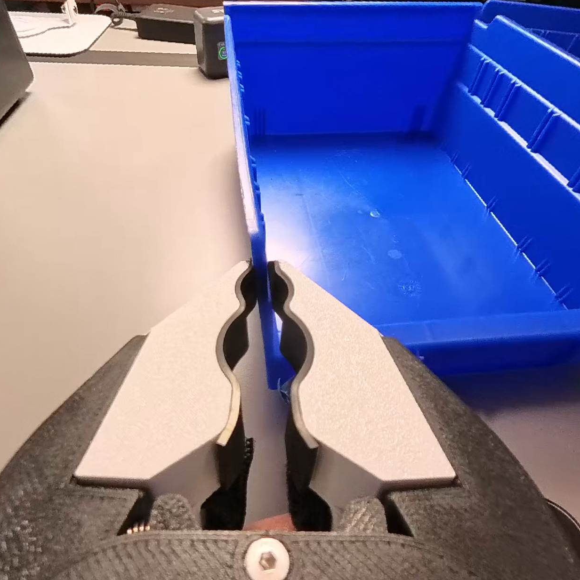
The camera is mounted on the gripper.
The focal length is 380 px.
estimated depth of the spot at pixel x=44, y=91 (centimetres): 41
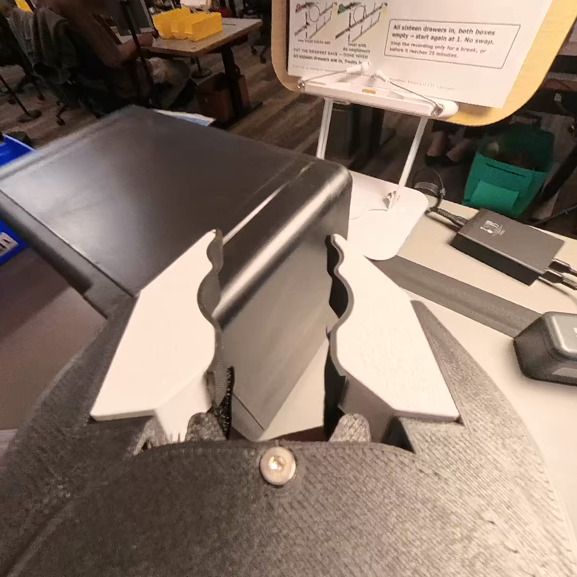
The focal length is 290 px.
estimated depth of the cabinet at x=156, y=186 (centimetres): 19
